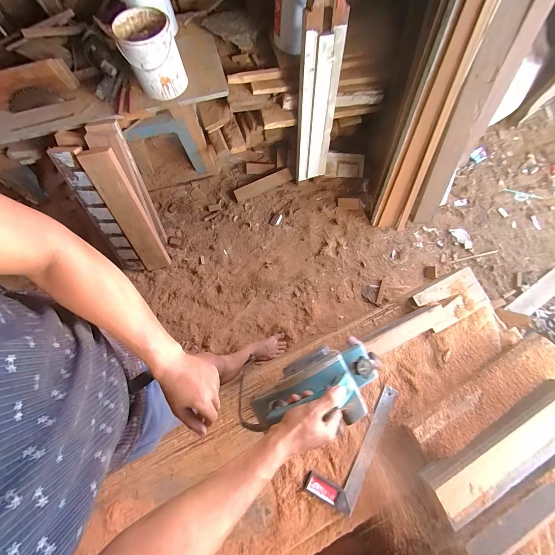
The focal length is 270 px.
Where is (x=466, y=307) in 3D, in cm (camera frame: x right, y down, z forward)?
(53.2, 8.5, 76.8)

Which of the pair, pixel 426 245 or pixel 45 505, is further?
pixel 426 245

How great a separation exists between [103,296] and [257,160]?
1357mm

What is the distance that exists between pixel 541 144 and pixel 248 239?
72.21 inches

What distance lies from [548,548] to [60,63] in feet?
6.788

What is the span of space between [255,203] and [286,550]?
1369 mm

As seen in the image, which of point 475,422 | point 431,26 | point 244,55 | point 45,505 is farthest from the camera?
point 244,55

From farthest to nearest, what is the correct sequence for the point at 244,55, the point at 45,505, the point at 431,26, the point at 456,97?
the point at 244,55 → the point at 456,97 → the point at 431,26 → the point at 45,505

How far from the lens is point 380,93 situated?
1.183 metres

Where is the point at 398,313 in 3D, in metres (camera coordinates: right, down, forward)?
(0.340, 0.101, 0.771)

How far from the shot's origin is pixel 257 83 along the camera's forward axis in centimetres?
111.7

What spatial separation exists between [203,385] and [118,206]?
931 mm

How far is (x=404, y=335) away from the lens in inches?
25.61

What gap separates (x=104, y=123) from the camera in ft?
3.265

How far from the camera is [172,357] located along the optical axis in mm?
450

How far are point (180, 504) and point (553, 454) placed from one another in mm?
810

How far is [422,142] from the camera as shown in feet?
3.794

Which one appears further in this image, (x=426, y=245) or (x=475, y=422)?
(x=426, y=245)

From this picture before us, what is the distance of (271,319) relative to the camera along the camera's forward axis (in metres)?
1.352

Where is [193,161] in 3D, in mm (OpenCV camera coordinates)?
(-434, -599, 1419)

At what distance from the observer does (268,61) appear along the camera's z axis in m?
1.152

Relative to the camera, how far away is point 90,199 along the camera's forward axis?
3.598ft

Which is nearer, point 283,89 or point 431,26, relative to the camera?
point 431,26
